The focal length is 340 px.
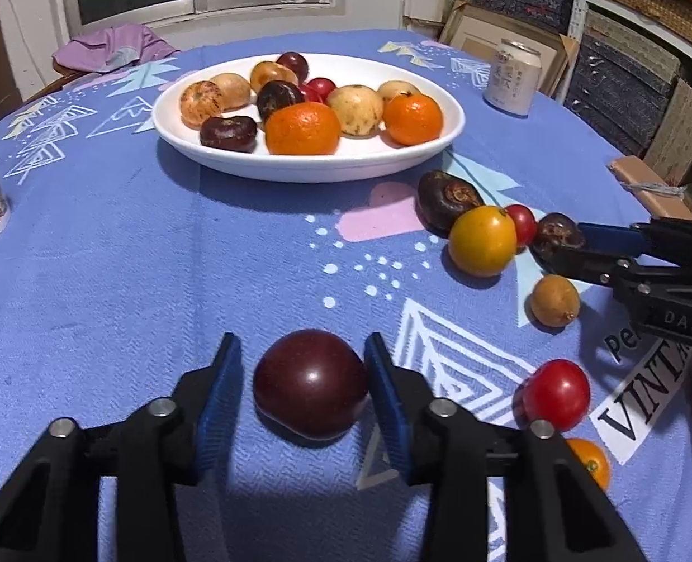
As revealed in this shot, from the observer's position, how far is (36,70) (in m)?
0.696

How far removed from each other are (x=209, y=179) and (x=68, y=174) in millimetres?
145

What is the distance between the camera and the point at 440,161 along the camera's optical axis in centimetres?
25.4

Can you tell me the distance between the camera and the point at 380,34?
0.542 m

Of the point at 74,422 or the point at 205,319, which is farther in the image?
the point at 205,319

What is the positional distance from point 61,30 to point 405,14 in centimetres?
146.4

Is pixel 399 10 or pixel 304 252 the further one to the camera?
pixel 399 10

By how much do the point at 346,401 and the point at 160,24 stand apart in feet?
4.781

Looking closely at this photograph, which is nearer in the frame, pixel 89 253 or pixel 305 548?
pixel 305 548

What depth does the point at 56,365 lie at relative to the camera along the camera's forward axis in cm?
11.7

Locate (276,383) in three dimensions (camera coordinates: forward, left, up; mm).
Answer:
(98, 20, -31)

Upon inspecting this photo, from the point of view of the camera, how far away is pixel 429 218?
7.76 inches

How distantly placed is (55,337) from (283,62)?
31.2cm

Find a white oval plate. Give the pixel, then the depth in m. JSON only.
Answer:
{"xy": [418, 153], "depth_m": 0.189}

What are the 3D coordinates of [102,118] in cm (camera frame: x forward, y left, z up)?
(28.0, 26.7, 18.1)

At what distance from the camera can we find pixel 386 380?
0.311 feet

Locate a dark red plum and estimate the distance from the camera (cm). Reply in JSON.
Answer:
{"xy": [311, 382], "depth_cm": 9.7}

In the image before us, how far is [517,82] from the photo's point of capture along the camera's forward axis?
0.324m

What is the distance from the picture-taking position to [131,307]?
0.145 m
